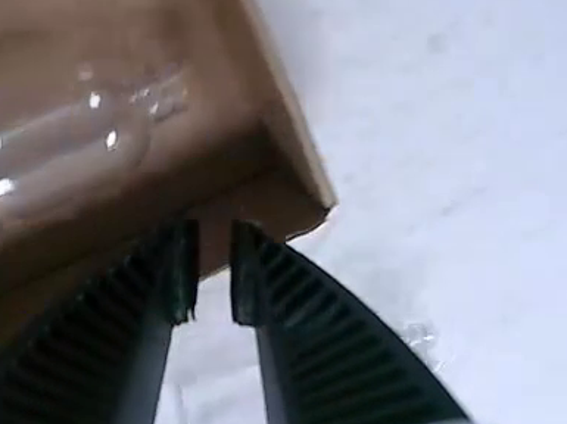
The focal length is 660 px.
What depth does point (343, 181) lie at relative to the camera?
10.98 inches

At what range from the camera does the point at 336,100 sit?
0.872 ft

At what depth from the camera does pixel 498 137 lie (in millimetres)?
292

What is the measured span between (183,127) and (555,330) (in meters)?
0.208

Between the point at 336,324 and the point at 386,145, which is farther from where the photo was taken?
the point at 386,145

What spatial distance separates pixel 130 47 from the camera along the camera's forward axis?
0.778 feet

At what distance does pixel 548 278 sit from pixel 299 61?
16.2 centimetres

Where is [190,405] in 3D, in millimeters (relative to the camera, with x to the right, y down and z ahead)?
(-41, 84, 293)

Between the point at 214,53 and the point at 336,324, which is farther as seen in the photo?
the point at 214,53

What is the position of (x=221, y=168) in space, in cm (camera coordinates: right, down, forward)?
(-2.5, -1.7, 26.2)

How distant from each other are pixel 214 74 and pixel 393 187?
92 mm

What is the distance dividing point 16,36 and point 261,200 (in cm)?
10.5

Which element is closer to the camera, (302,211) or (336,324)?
(336,324)

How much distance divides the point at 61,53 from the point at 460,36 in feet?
0.519

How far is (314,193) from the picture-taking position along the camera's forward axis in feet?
0.758

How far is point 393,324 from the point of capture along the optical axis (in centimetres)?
30.7

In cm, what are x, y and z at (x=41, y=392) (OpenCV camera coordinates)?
(-3.3, 2.4, 9.0)

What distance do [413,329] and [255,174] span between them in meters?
0.107

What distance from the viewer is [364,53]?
26.3 centimetres

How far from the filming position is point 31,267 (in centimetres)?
25.3

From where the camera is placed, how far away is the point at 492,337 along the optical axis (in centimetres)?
32.3
